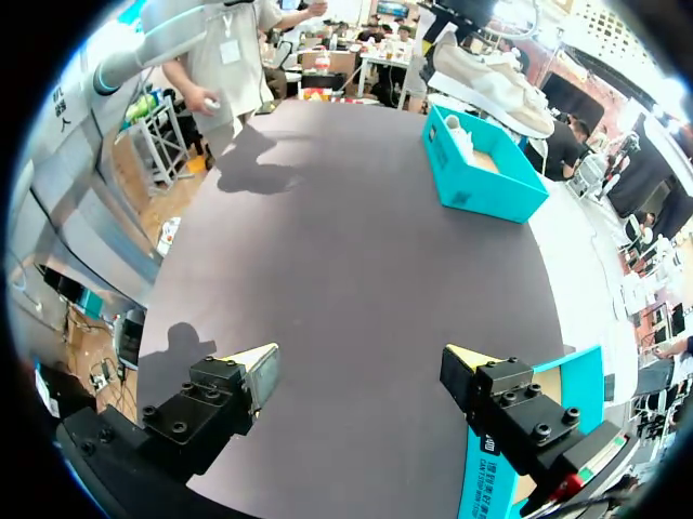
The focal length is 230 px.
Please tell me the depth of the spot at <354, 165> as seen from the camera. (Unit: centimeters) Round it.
57 centimeters
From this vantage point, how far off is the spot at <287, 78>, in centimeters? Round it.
193 centimeters
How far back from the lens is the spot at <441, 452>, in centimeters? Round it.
28 centimeters
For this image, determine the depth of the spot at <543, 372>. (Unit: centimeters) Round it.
35 centimeters
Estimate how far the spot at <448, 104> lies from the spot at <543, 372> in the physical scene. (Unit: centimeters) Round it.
252 centimeters
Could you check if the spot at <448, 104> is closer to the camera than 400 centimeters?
yes
